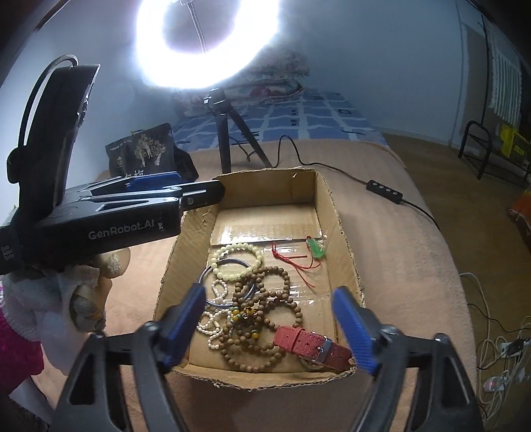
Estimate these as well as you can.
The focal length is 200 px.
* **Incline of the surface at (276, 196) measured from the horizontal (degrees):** 82
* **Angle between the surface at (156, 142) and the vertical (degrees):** 8
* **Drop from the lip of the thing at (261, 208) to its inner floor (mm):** 56
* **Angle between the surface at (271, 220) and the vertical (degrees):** 88
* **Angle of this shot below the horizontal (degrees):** 41
